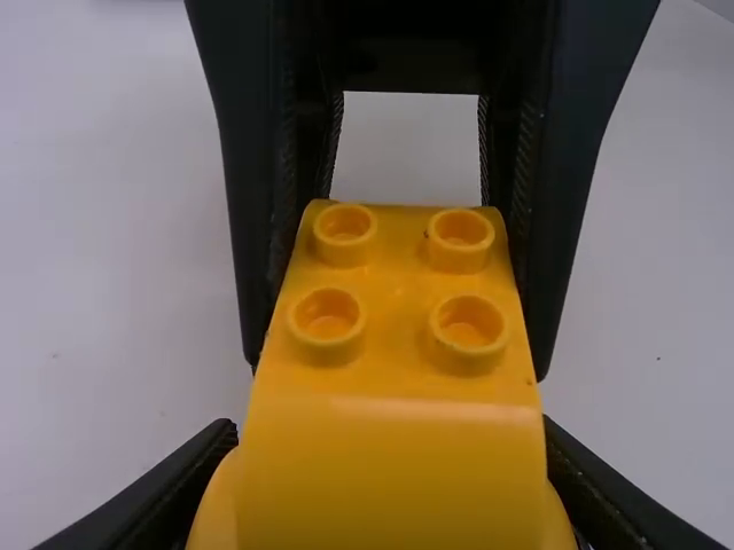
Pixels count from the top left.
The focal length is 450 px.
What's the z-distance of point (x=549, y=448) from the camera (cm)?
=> 7.3 cm from the camera.
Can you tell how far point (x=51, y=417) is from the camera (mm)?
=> Depth: 108 mm.
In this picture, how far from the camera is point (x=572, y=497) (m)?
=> The depth is 0.067 m.
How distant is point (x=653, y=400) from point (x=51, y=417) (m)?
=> Around 0.153 m.
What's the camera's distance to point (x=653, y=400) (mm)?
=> 118 mm, roughly.
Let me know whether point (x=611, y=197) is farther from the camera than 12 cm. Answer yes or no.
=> yes
